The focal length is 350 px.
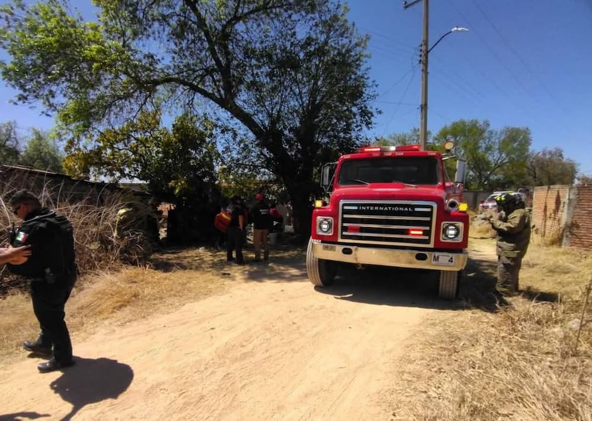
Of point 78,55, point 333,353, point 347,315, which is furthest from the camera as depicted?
point 78,55

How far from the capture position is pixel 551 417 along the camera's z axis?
2.26 metres

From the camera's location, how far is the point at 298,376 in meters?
3.33

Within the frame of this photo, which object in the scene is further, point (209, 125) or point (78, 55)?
point (209, 125)

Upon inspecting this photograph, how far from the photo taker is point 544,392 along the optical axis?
2486 millimetres

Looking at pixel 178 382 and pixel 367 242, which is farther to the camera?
pixel 367 242

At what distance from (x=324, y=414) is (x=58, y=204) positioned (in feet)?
22.7

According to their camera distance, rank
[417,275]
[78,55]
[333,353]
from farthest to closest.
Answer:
[78,55]
[417,275]
[333,353]

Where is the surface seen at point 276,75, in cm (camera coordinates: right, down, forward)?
(-66, -453, 1189)

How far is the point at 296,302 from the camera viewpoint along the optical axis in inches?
220

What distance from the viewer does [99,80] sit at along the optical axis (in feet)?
33.3

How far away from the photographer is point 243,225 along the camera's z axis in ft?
28.6

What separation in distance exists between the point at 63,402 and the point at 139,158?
10.3 m

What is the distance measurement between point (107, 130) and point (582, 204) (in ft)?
45.2

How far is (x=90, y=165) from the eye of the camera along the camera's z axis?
11.3 meters

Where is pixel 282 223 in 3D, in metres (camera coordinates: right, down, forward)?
(-0.53, 0.51, 14.09)

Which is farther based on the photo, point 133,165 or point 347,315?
point 133,165

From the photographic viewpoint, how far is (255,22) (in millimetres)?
12000

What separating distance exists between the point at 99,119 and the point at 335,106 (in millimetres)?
7612

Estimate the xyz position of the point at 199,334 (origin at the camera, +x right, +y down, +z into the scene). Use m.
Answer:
(-1.16, 1.49, 4.26)

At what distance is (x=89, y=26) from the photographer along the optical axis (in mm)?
10023

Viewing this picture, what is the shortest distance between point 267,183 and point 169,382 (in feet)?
33.9

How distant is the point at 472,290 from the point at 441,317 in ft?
5.72
